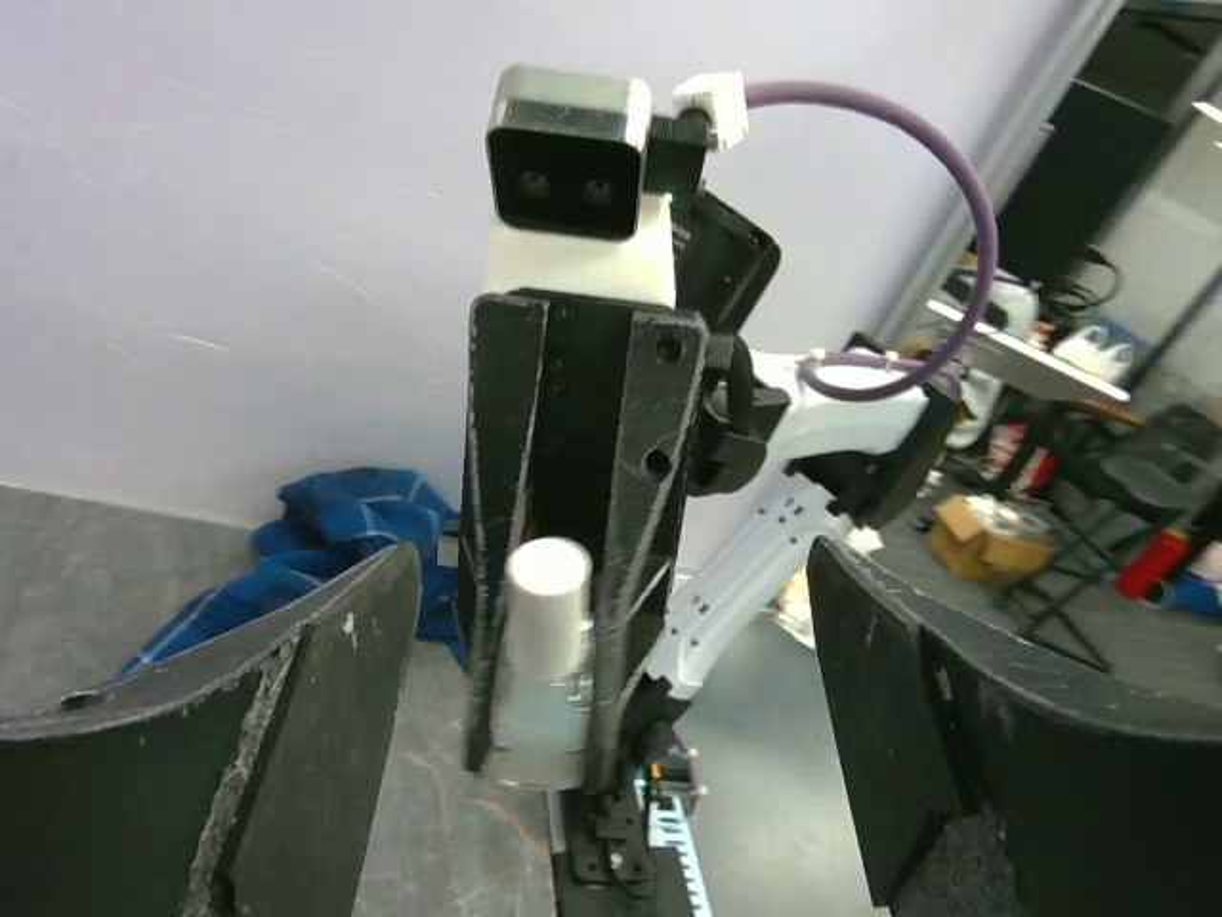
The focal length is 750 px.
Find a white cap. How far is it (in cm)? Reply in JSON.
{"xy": [548, 568], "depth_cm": 15.4}
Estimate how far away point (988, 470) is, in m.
4.024
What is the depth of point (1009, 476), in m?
3.777
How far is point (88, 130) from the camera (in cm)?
58.2
